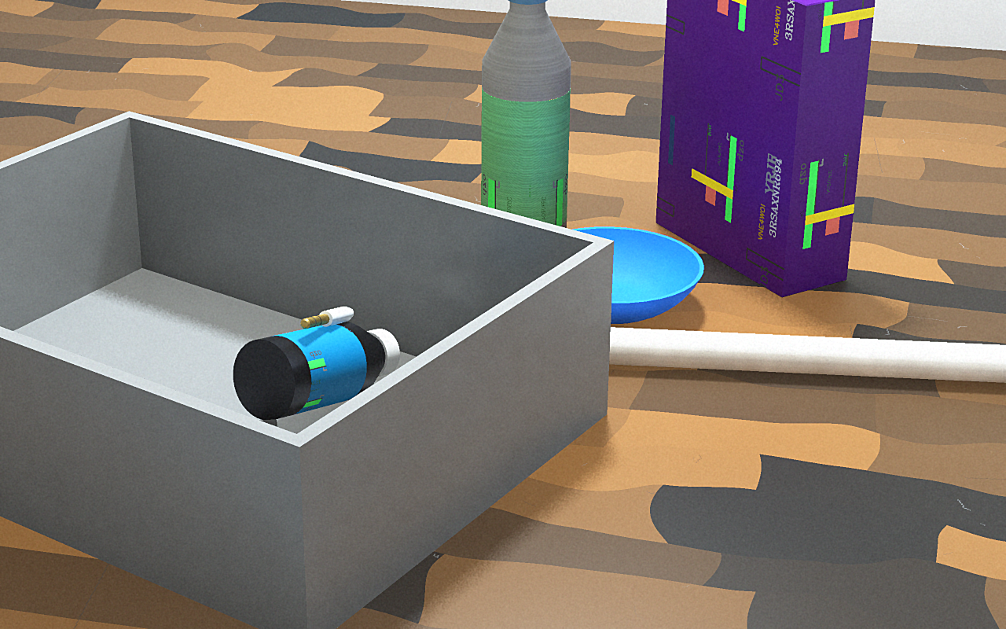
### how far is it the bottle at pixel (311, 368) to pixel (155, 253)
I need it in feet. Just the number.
0.9

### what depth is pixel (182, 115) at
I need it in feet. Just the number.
5.4

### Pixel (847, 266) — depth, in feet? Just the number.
4.4

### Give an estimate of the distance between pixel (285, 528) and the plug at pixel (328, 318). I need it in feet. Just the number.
0.8

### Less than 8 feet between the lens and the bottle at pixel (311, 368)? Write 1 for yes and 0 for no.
1

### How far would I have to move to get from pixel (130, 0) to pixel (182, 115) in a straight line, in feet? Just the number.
1.2

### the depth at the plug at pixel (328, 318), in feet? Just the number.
3.7

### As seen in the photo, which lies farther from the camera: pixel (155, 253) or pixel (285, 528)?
pixel (155, 253)

